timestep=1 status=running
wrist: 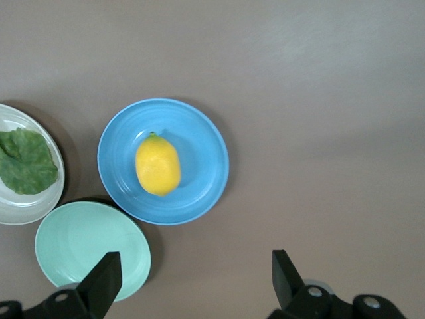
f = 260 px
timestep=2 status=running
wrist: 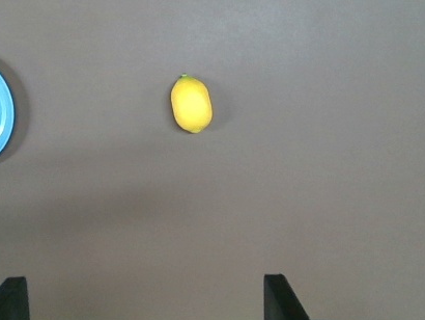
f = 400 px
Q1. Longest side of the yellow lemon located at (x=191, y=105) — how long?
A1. 3.6 in.

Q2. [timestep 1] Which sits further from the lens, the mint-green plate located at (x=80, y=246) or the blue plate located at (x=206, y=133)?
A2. The mint-green plate.

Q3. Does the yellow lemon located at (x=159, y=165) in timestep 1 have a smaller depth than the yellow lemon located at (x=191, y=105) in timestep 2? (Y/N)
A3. Y.

